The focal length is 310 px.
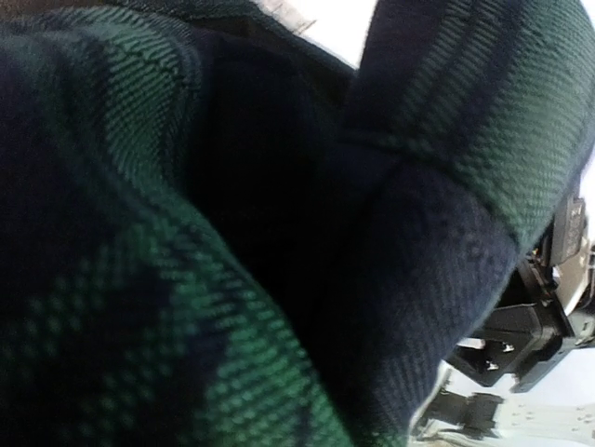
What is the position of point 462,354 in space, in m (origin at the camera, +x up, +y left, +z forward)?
(-0.082, -0.105, 0.178)

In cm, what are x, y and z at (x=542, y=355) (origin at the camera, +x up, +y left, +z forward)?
(-7.5, -14.4, 14.0)

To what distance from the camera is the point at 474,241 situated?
0.06m

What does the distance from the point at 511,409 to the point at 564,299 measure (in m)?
0.43

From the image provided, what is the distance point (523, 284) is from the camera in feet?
0.53

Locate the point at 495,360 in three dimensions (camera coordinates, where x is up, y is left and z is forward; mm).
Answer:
(-82, -121, 161)

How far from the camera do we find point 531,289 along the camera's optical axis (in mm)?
155

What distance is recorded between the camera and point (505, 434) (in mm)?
368

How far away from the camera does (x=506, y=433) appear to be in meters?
0.37

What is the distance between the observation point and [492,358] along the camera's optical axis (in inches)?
6.40

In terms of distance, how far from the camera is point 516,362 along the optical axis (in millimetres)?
150

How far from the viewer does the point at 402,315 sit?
0.06m

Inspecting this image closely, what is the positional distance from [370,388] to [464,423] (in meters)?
0.57

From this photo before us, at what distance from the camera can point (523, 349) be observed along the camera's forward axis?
143 millimetres
